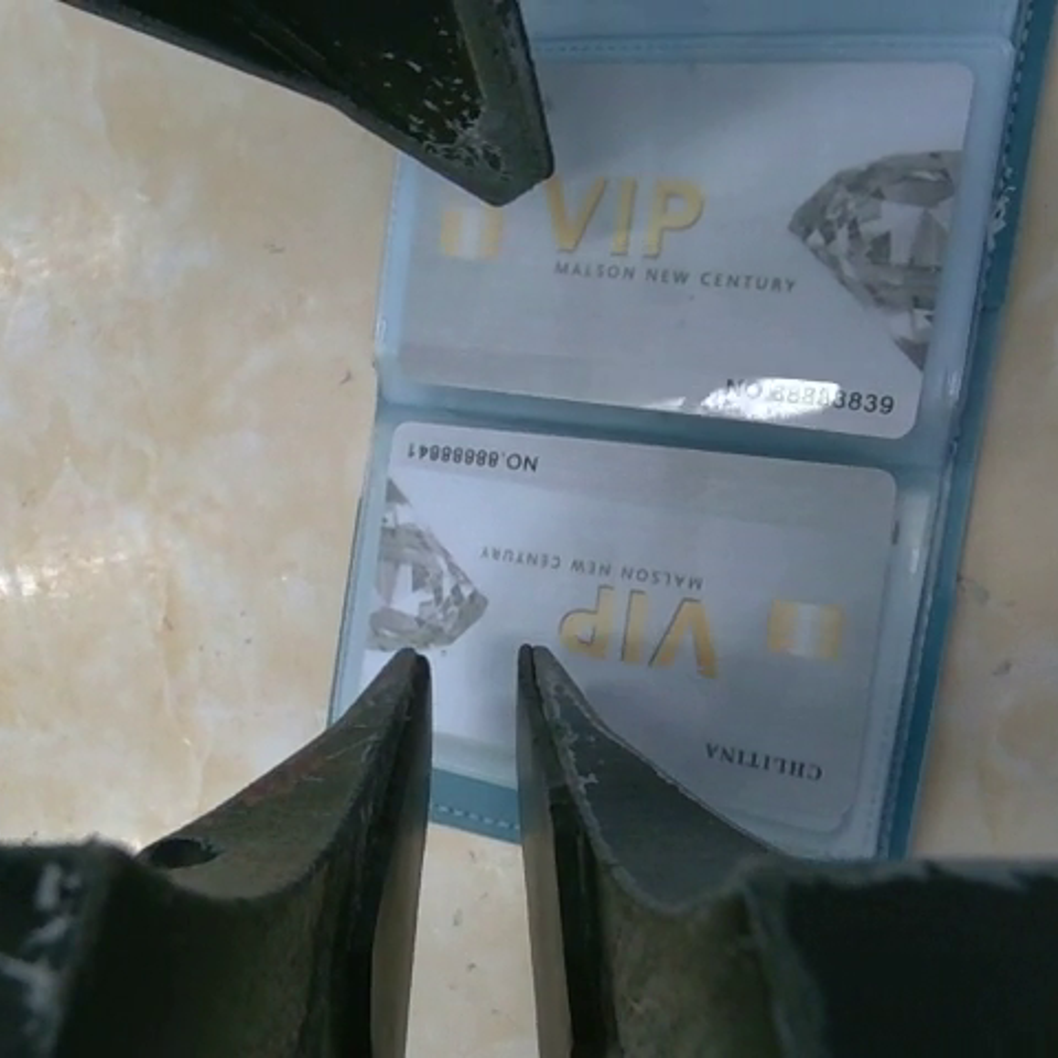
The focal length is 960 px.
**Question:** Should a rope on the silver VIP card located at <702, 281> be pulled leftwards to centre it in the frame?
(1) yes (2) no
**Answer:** 1

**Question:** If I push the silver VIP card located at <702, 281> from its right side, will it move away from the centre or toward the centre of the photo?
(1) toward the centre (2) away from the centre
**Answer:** 1

